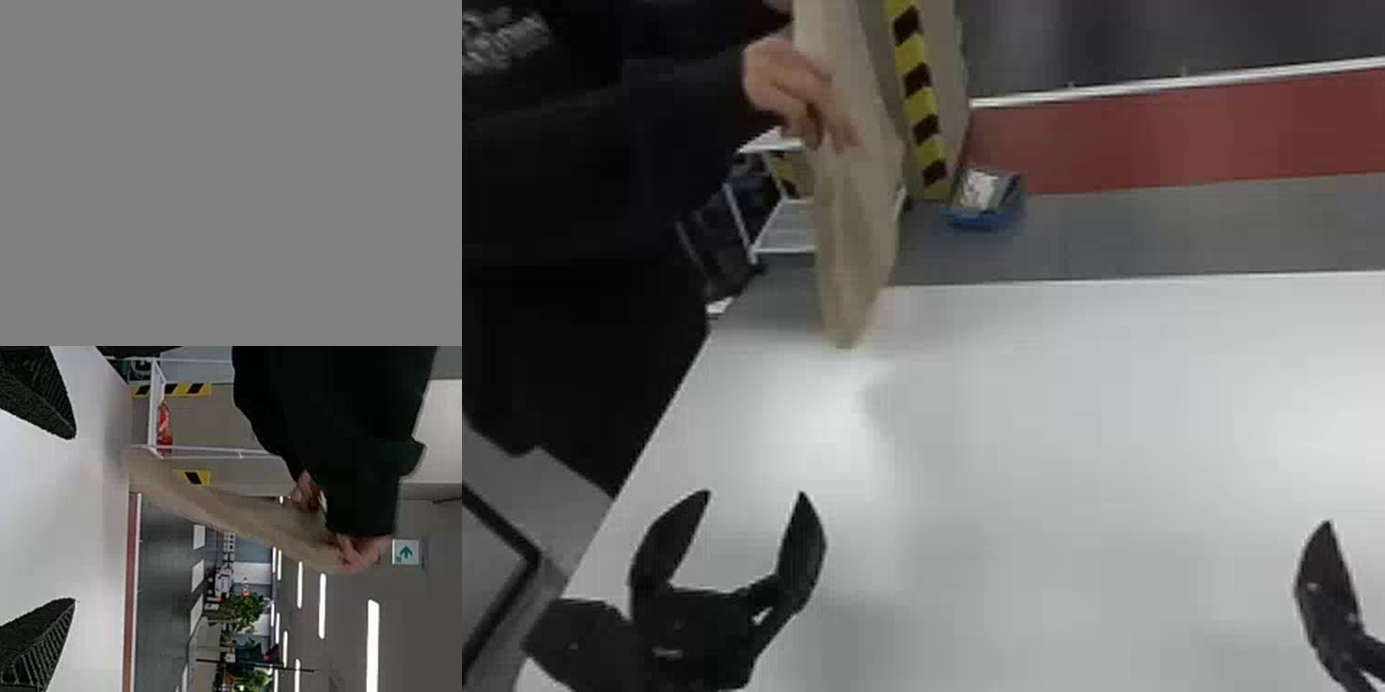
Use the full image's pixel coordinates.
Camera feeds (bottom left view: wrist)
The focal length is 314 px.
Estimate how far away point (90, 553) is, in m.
0.491
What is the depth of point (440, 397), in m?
1.981
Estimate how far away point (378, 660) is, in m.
3.643
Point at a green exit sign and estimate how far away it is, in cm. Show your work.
Location: (407, 553)
Endpoints: (406, 540), (406, 564)
Apparent size = 564 - 540 = 24 px
Actual size: about 22.3 cm
Depth = focal length * actual size / apparent size = 314 * 22.3 / 24 = 291.8 cm
